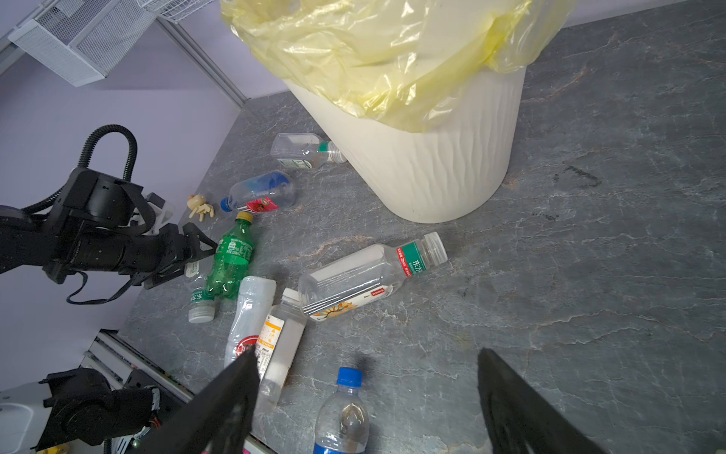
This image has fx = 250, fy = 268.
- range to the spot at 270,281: 42.2 centimetres
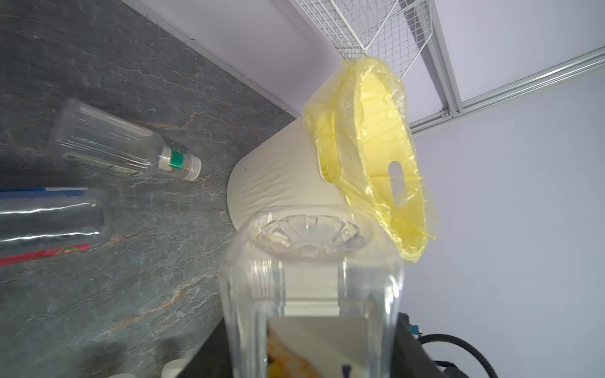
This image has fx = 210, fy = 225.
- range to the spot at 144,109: 34.7 centimetres
